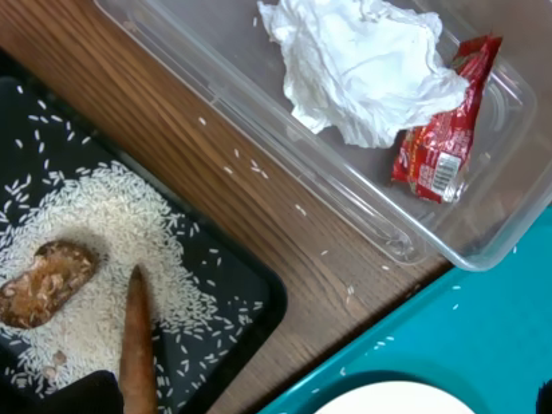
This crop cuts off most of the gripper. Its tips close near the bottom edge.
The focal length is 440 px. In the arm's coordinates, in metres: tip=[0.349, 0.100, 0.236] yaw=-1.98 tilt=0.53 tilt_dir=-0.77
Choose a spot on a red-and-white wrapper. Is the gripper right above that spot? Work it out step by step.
Red-and-white wrapper: pixel (445, 127)
Where the gripper would land: (266, 298)
Offset right in the picture ≈ 0.131 m
Offset up in the picture ≈ 0.130 m
Picture right, in the arm's axes = (cos(yaw), sin(yaw)) = (cos(-1.98), sin(-1.98)) = (-0.398, -0.917)
Picture up, in the arm's axes = (-sin(yaw), cos(yaw)) = (0.917, -0.398)
Move = offset right × picture right + offset up × picture up = 0.131 × (-0.398, -0.917) + 0.130 × (0.917, -0.398) = (0.067, -0.172) m
New position = tip + move = (0.349, 0.100) + (0.067, -0.172) = (0.416, -0.072) m
Distance to move = √(0.067² + (-0.172)²) = 0.185 m
Lined up (within 0.02 m)? 0.185 ≥ 0.02, so no
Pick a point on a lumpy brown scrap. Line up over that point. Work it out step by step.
Lumpy brown scrap: pixel (46, 280)
Where the gripper would land: (266, 298)
Offset right in the picture ≈ -0.142 m
Offset up in the picture ≈ 0.014 m
Picture right, in the arm's axes = (cos(yaw), sin(yaw)) = (cos(-1.98), sin(-1.98)) = (-0.398, -0.917)
Picture up, in the arm's axes = (-sin(yaw), cos(yaw)) = (0.917, -0.398)
Move = offset right × picture right + offset up × picture up = -0.142 × (-0.398, -0.917) + 0.014 × (0.917, -0.398) = (0.069, 0.125) m
New position = tip + move = (0.349, 0.100) + (0.069, 0.125) = (0.418, 0.225) m
Distance to move = √(0.069² + 0.125²) = 0.143 m
Already lined up (within 0.02 m)? 0.143 ≥ 0.02, so no
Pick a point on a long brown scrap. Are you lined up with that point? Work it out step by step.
Long brown scrap: pixel (137, 355)
Where the gripper would land: (266, 298)
Offset right in the picture ≈ -0.087 m
Offset up in the picture ≈ -0.038 m
Picture right, in the arm's axes = (cos(yaw), sin(yaw)) = (cos(-1.98), sin(-1.98)) = (-0.398, -0.917)
Picture up, in the arm's axes = (-sin(yaw), cos(yaw)) = (0.917, -0.398)
Move = offset right × picture right + offset up × picture up = -0.087 × (-0.398, -0.917) + (-0.038) × (0.917, -0.398) = (0.000, 0.095) m
New position = tip + move = (0.349, 0.100) + (0.000, 0.095) = (0.349, 0.195) m
Distance to move = √(0.000² + 0.095²) = 0.095 m
Lined up (within 0.02 m)? 0.095 ≥ 0.02, so no
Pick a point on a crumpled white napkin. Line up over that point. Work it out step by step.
Crumpled white napkin: pixel (357, 67)
Where the gripper would land: (266, 298)
Offset right in the picture ≈ 0.058 m
Offset up in the picture ≈ 0.161 m
Picture right, in the arm's axes = (cos(yaw), sin(yaw)) = (cos(-1.98), sin(-1.98)) = (-0.398, -0.917)
Picture up, in the arm's axes = (-sin(yaw), cos(yaw)) = (0.917, -0.398)
Move = offset right × picture right + offset up × picture up = 0.058 × (-0.398, -0.917) + 0.161 × (0.917, -0.398) = (0.125, -0.117) m
New position = tip + move = (0.349, 0.100) + (0.125, -0.117) = (0.474, -0.017) m
Distance to move = √(0.125² + (-0.117)²) = 0.171 m
Already lined up (within 0.02 m)? 0.171 ≥ 0.02, so no
